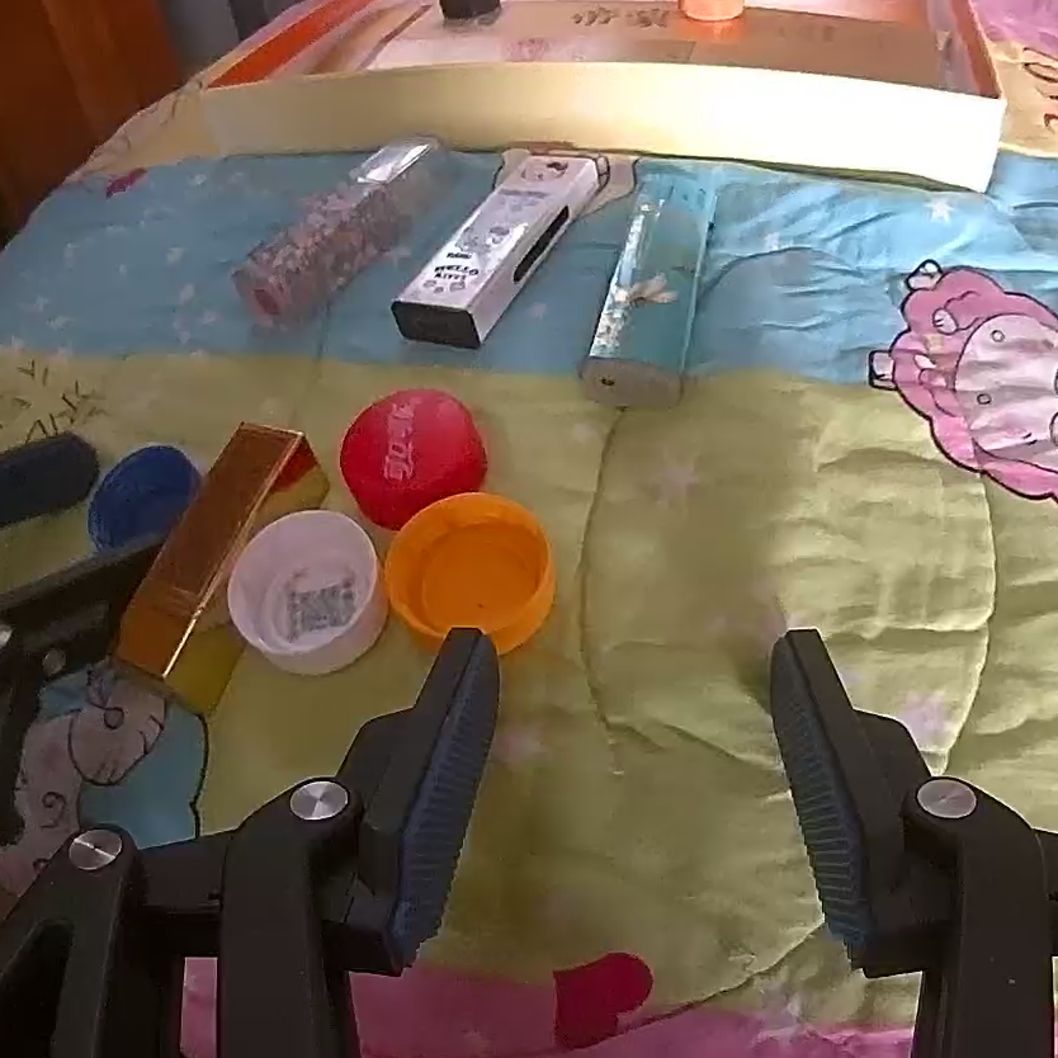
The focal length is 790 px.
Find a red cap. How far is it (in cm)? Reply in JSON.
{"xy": [411, 457], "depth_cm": 15.1}
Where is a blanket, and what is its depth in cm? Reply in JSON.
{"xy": [910, 543], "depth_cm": 14.4}
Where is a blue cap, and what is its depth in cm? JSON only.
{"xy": [142, 495], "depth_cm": 15.2}
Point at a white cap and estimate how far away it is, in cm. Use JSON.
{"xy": [310, 590], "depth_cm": 13.9}
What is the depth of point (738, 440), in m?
0.16
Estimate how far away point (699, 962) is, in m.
0.10
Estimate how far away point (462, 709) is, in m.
0.10
